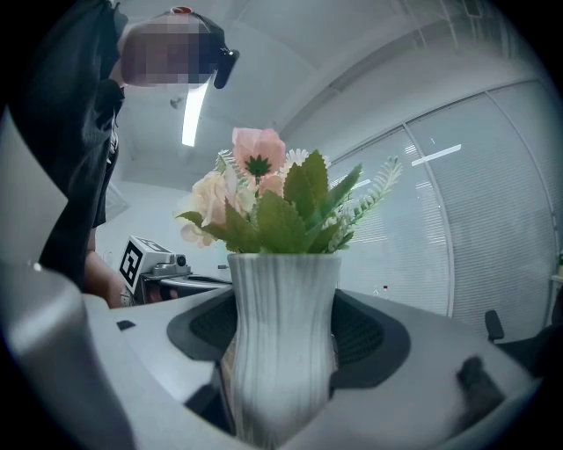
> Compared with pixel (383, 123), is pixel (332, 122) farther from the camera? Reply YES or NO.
YES
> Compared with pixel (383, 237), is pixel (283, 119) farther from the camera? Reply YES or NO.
YES
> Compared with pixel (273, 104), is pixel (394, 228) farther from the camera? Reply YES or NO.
NO
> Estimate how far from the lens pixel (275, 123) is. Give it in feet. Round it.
7
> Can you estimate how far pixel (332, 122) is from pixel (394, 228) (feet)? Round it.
5
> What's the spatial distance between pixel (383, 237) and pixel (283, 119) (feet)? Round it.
7
